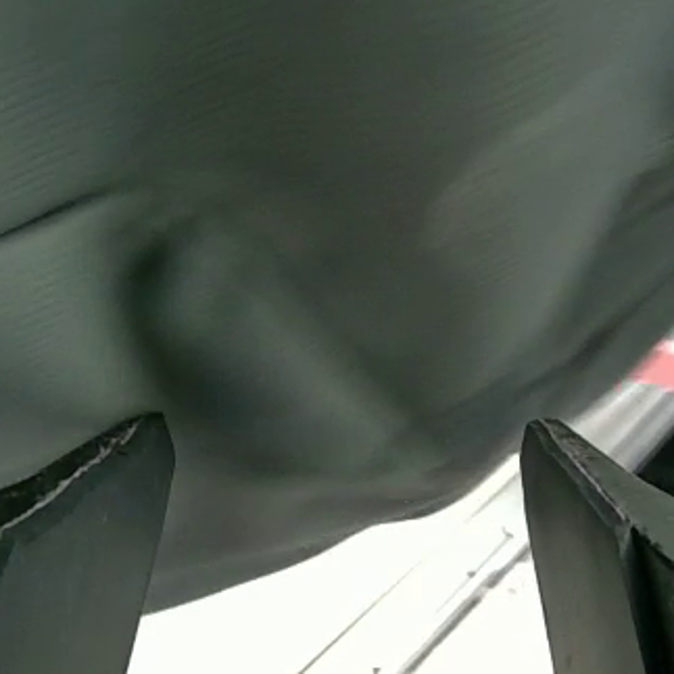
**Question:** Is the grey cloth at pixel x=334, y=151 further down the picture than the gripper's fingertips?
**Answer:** no

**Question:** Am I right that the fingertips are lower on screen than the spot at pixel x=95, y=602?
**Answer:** no

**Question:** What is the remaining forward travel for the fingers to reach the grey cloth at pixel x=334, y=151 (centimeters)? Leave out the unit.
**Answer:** 0.5

